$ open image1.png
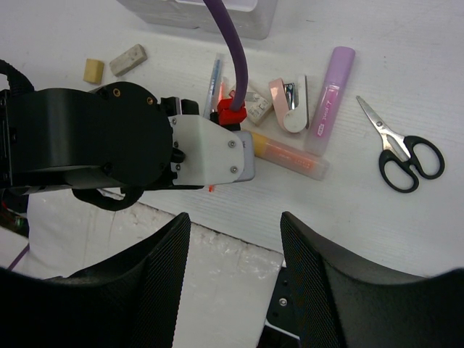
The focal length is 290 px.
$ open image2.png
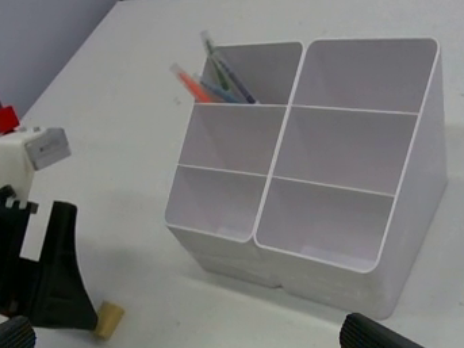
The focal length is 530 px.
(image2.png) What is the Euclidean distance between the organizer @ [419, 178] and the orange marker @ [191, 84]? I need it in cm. 19.8 centimetres
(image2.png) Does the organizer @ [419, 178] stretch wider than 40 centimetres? no
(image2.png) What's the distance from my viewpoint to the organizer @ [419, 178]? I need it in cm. 35.9 centimetres
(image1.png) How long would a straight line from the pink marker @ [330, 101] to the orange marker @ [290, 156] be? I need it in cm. 7.2 centimetres
